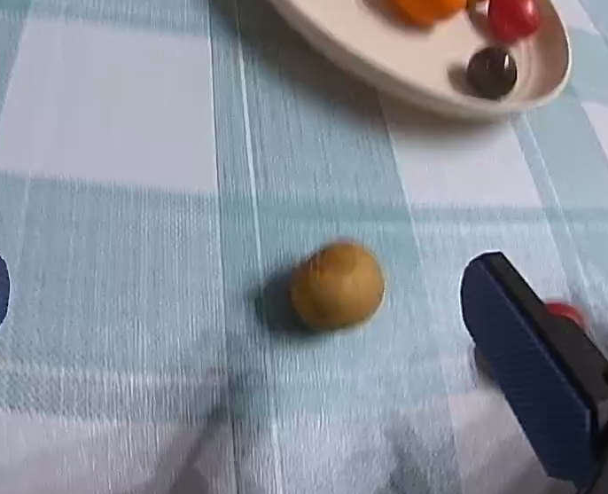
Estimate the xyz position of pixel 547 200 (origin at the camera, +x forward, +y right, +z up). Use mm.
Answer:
(280, 134, 18)

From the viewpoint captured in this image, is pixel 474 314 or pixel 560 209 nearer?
pixel 474 314

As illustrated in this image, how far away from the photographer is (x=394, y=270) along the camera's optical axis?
0.745ft

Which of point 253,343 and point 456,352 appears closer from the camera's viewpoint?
point 253,343

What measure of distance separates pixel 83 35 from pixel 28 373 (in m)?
0.152

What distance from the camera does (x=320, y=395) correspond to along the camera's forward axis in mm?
193

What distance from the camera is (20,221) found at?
0.177 m

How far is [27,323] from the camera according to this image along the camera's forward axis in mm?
165

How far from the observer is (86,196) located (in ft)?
0.628

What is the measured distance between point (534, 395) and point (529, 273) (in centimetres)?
17.3

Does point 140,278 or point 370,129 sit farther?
point 370,129

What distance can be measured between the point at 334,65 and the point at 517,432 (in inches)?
7.81

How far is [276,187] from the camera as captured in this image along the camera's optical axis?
8.81 inches

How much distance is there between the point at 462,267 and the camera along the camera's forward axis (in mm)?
240

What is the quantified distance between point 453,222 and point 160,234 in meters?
0.133

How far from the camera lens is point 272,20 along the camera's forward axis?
26.6 cm

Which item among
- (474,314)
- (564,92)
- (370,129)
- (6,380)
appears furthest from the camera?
(564,92)

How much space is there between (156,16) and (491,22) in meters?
0.218

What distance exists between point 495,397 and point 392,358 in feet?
0.172

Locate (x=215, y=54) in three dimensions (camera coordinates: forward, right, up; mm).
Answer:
(243, -41, 90)

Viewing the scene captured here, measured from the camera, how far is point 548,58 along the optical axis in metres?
0.314

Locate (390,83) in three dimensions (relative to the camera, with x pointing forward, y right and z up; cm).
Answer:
(24.1, 4.1, 7.3)

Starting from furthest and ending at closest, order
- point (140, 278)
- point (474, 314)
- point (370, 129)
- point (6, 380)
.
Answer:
1. point (370, 129)
2. point (140, 278)
3. point (6, 380)
4. point (474, 314)
